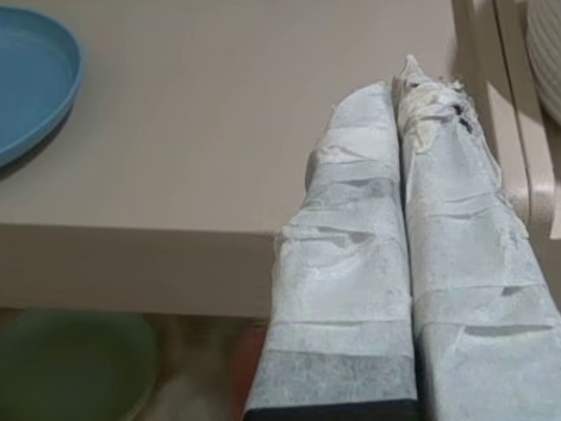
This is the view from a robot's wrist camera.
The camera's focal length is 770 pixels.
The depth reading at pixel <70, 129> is 51.2 cm.
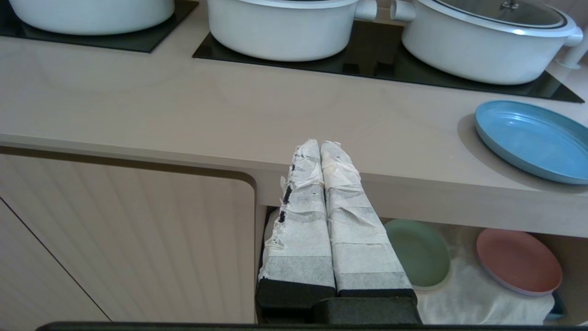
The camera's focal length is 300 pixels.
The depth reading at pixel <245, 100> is 48.7 cm.
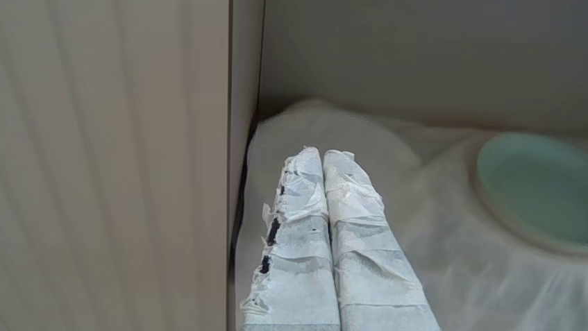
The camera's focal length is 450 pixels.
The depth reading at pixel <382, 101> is 75.3 cm.
